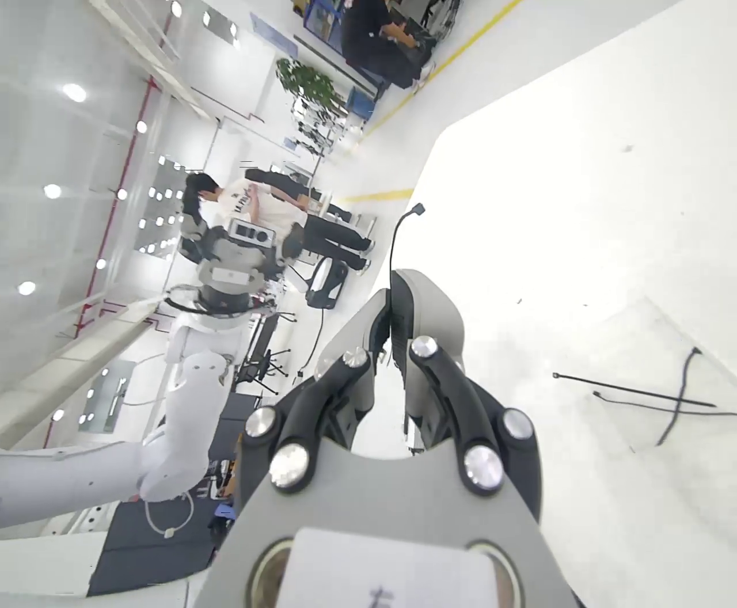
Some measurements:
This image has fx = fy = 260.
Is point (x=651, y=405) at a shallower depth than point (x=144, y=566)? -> Yes.
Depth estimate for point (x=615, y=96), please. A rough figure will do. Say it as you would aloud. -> Thirty-two centimetres.
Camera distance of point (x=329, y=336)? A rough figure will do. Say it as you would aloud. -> Three hundred seven centimetres.
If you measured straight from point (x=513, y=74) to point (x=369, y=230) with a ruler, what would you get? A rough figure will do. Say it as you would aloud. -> One hundred eighty-eight centimetres.
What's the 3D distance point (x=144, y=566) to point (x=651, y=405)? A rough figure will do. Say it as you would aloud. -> Five hundred eighty-two centimetres.
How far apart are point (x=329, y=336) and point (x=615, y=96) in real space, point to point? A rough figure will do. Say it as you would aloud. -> Three hundred five centimetres.
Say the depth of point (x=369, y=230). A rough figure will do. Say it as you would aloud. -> Three hundred six centimetres.
